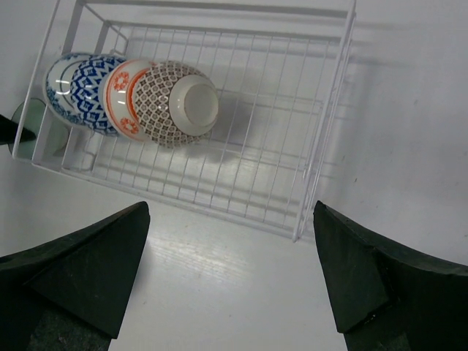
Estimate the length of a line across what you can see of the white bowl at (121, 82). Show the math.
Physical size ≈ 9.7 cm
Edges: (123, 134), (131, 60)
Apparent size = √((131 − 123)² + (134 − 60)²) = 74 px
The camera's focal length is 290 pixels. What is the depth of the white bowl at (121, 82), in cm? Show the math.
Distance from the camera = focal length × physical size / apparent size = 290 × 9.7 / 74 = 38.0 cm
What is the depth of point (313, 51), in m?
0.432
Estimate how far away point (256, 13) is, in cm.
46.4
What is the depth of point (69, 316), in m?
0.082
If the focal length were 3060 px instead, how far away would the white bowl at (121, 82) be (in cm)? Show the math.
Distance from the camera = focal length × physical size / apparent size = 3060 × 9.7 / 74 = 401.1 cm
